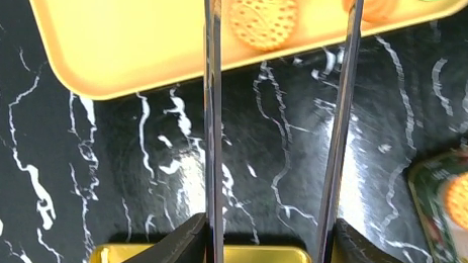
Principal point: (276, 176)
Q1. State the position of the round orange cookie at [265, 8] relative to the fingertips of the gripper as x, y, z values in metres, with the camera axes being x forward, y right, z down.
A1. (0.118, -0.006, -0.134)

